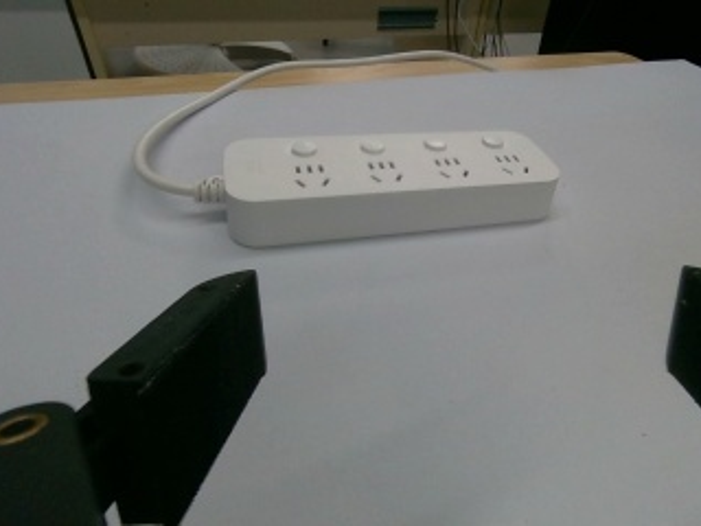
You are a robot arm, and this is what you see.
How long is it, the white power strip? Roughly 19.1 centimetres at its longest.
How far away from the viewer does the white power strip sit? The camera is 25.4 centimetres from the white power strip.
